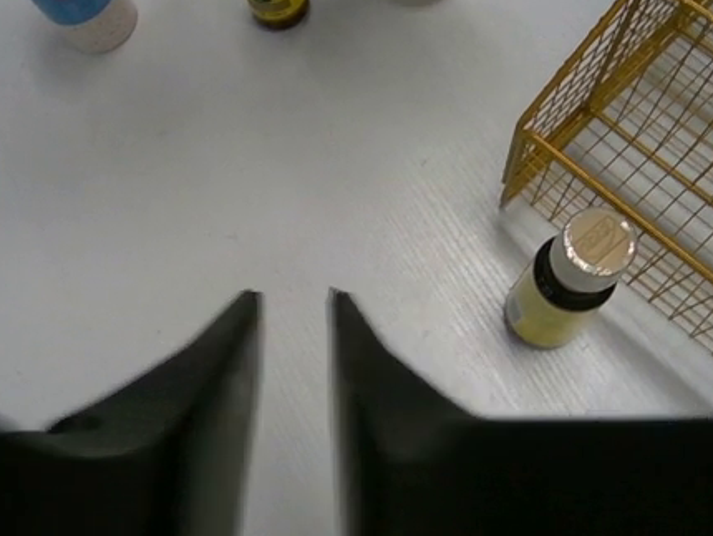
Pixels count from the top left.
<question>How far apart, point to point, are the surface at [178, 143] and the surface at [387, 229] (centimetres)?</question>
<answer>Approx. 16.5 centimeters</answer>
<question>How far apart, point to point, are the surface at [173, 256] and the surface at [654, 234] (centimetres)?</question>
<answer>Approx. 29.3 centimeters</answer>
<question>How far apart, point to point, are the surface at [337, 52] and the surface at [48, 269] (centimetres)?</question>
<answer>Approx. 25.6 centimeters</answer>
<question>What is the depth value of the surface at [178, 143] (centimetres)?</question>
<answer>Approx. 45.7 centimeters</answer>
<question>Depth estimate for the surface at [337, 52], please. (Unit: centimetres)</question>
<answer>Approx. 45.8 centimeters</answer>
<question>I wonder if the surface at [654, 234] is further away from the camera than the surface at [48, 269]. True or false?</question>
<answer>False</answer>
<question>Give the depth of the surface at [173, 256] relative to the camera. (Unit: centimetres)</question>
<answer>Approx. 43.6 centimeters</answer>
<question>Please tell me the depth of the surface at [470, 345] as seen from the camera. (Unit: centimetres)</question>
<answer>Approx. 39.6 centimeters</answer>
